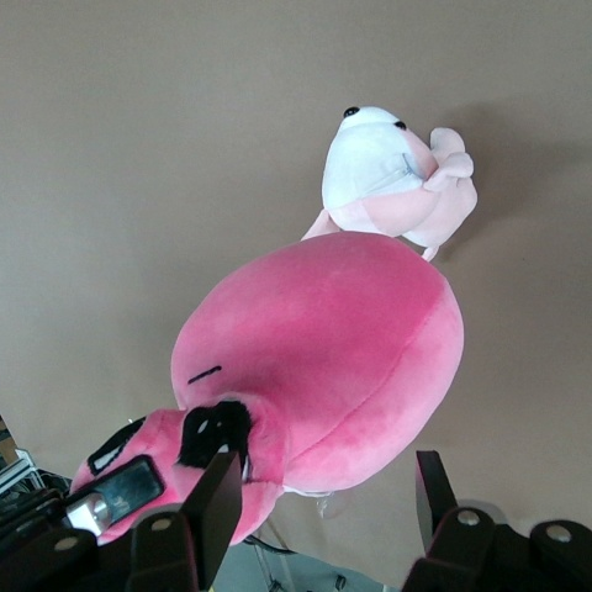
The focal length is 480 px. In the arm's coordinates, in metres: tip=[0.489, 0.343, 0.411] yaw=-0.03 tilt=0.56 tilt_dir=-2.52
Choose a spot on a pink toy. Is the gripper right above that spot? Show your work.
Pink toy: at (315, 360)
Spot straight below the gripper: (360, 424)
Error right in the picture ≈ -0.023 m
Error up in the picture ≈ 0.020 m
Picture right, in the arm's axes = (cos(yaw), sin(yaw)) = (cos(-0.03), sin(-0.03)) = (1.000, -0.030)
Picture up, in the arm's axes = (-sin(yaw), cos(yaw)) = (0.030, 1.000)
Move = error right × picture right + error up × picture up = -0.023 × (1.000, -0.030) + 0.020 × (0.030, 1.000) = (-0.022, 0.021) m
New position = tip + move = (0.489, 0.343) + (-0.022, 0.021) = (0.467, 0.364) m
Length of the move = √((-0.022)² + 0.021²) = 0.030 m
Lined up (within 0.02 m)? 0.030 ≥ 0.02, so no
